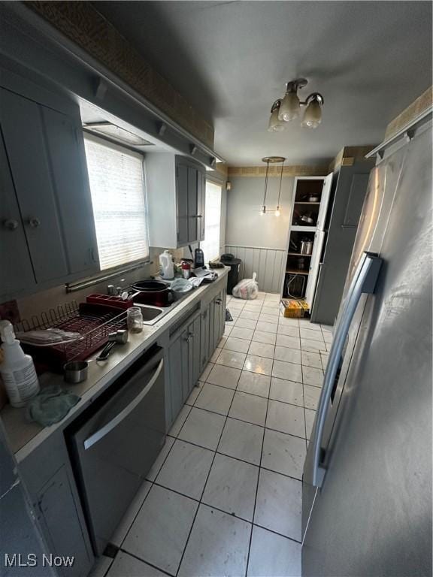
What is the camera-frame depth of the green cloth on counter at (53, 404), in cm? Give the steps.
Edges: (66, 388), (34, 423)
Actual size parallel to the image plane ≈ 16.8 cm
Size in pixels = √((66 − 34)² + (423 − 388)²) = 47 px
Focal length ≈ 220 px
Distance from the camera = focal length × actual size / size in pixels = 220 × 16.8 / 47 = 78.6 cm
